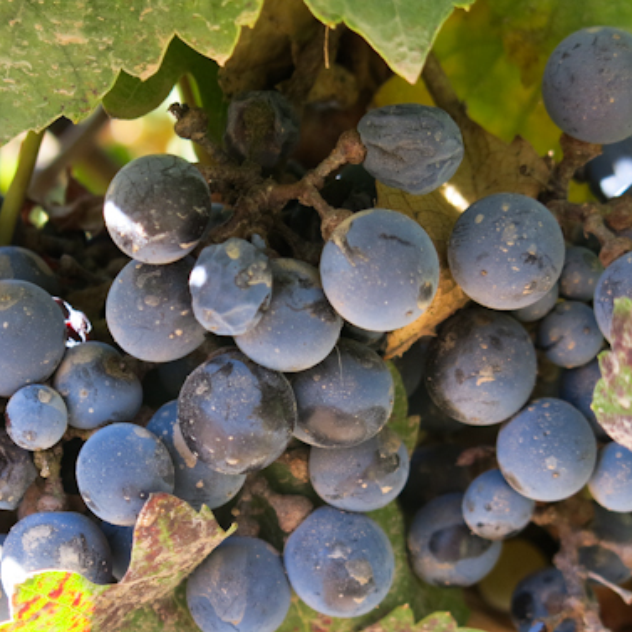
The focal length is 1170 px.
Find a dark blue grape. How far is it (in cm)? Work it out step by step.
Pixel: (235, 413)
Opposite edges: (202, 364), (269, 463)
Span in the image = √((269 - 202)² + (463 - 364)²) = 120 px
Physical span ≈ 1.4 cm
Distance from the camera = focal length × physical span / span in the image = 1170 × 1.4 / 120 = 13.7 cm
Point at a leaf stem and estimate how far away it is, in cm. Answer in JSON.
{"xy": [17, 188], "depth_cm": 16.8}
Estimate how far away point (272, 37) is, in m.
0.164
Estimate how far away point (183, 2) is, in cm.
14.3
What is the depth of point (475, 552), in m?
0.165
